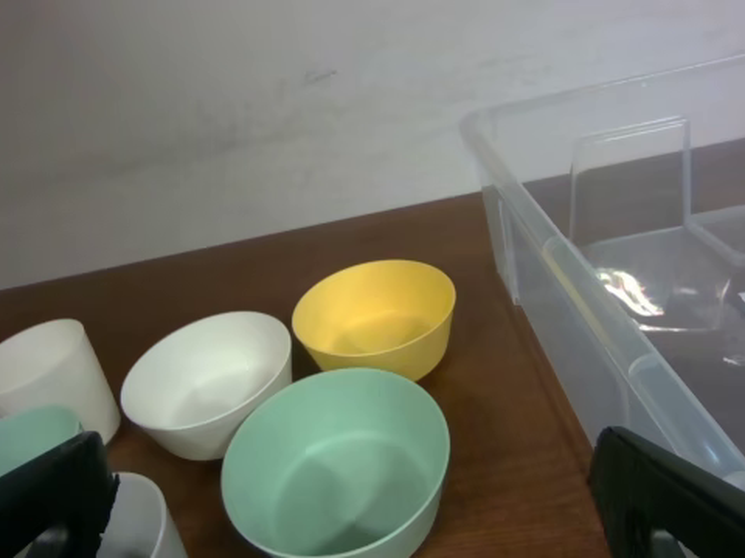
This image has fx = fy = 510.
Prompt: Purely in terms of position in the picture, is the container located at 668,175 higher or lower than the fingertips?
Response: higher

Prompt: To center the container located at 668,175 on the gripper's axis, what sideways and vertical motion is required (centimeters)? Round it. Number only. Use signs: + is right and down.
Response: (27, 4)

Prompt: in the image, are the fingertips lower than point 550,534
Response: no

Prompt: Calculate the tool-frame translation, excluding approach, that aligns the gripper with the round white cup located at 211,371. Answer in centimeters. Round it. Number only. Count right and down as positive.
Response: (-11, 16)

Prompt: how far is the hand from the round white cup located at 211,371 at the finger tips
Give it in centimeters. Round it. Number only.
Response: 32

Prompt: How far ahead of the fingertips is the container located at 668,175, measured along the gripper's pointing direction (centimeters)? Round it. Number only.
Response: 36

